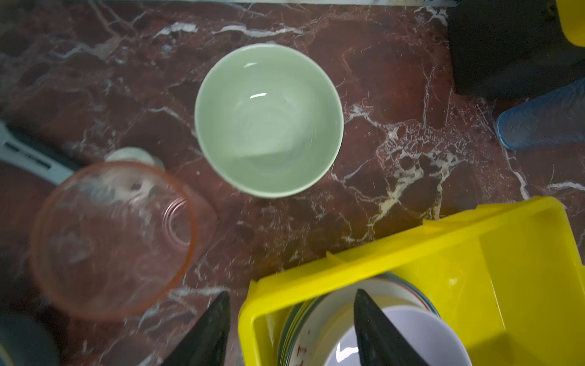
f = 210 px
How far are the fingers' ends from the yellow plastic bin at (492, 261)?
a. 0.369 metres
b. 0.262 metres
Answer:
a
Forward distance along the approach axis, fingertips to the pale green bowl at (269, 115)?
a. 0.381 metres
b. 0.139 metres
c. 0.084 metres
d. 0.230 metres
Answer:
d
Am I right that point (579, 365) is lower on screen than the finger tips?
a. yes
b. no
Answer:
a
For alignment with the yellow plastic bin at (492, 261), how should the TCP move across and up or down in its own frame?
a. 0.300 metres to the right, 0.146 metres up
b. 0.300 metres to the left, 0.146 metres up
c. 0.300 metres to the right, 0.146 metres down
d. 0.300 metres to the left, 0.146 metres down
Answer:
c
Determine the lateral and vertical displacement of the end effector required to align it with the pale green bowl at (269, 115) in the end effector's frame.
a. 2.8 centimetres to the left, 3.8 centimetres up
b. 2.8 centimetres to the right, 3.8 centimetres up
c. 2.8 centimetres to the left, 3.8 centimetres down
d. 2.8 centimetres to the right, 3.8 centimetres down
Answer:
a
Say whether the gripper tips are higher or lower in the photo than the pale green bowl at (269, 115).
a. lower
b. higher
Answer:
a
